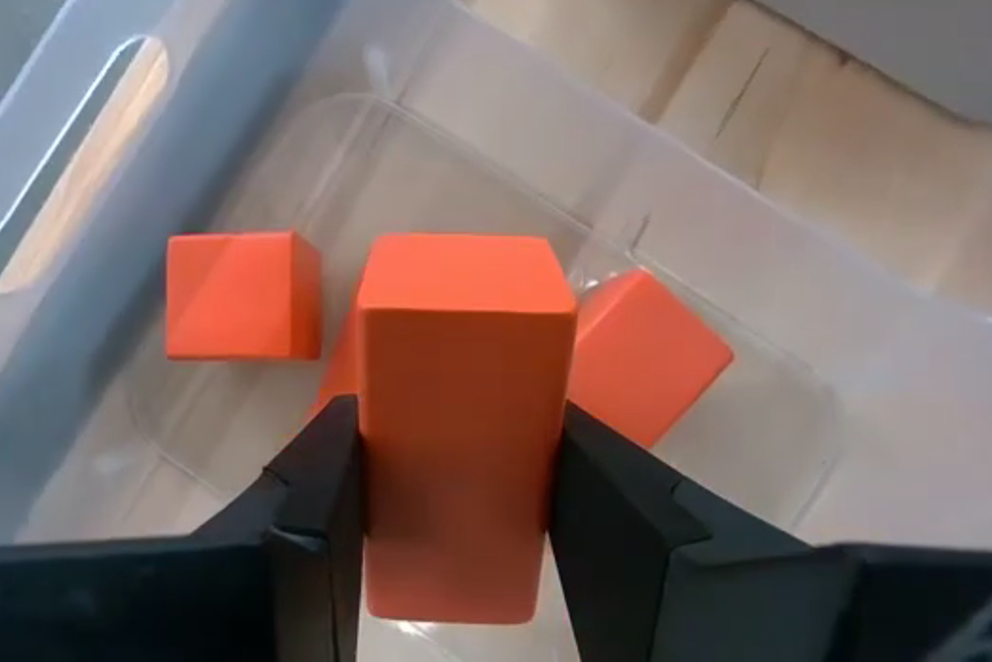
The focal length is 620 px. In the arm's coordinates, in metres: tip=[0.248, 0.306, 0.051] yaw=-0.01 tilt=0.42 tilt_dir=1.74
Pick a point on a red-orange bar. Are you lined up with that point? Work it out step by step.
Red-orange bar: at (468, 299)
Where the gripper would land: (471, 432)
Error right in the image ≈ -0.001 m
Error up in the image ≈ 0.021 m
Image right, in the arm's axes = (cos(yaw), sin(yaw)) = (cos(-0.01), sin(-0.01)) = (1.000, -0.010)
Image up, in the arm's axes = (-sin(yaw), cos(yaw)) = (0.010, 1.000)
Move = error right · image right + error up · image up = -0.001 · (1.000, -0.010) + 0.021 · (0.010, 1.000) = (-0.001, 0.021) m
New position = tip + move = (0.248, 0.306) + (-0.001, 0.021) = (0.247, 0.327) m
Length of the move = √((-0.001)² + 0.021²) = 0.021 m
Lined up (within 0.02 m)? 0.021 ≥ 0.02, so no
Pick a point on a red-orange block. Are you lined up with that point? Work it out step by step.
Red-orange block: at (244, 278)
Where the gripper would land: (471, 432)
Error right in the image ≈ -0.052 m
Error up in the image ≈ 0.031 m
Image right, in the arm's axes = (cos(yaw), sin(yaw)) = (cos(-0.01), sin(-0.01)) = (1.000, -0.010)
Image up, in the arm's axes = (-sin(yaw), cos(yaw)) = (0.010, 1.000)
Move = error right · image right + error up · image up = -0.052 · (1.000, -0.010) + 0.031 · (0.010, 1.000) = (-0.052, 0.032) m
New position = tip + move = (0.248, 0.306) + (-0.052, 0.032) = (0.196, 0.338) m
Length of the move = √((-0.052)² + 0.032²) = 0.061 m
Lined up (within 0.02 m)? 0.061 ≥ 0.02, so no
